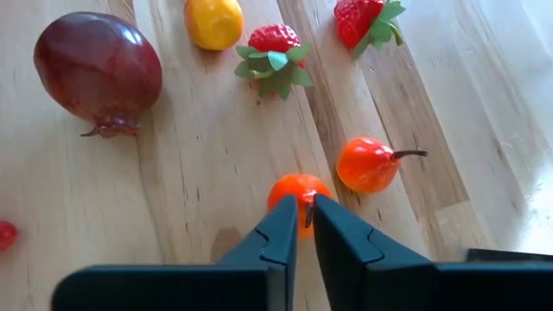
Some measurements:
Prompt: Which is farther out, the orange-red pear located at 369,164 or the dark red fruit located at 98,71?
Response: the orange-red pear

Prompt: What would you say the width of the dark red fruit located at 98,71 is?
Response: 4.4 centimeters

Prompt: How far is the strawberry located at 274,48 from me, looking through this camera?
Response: 14.4 centimeters

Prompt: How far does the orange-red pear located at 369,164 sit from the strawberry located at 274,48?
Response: 7.7 centimeters

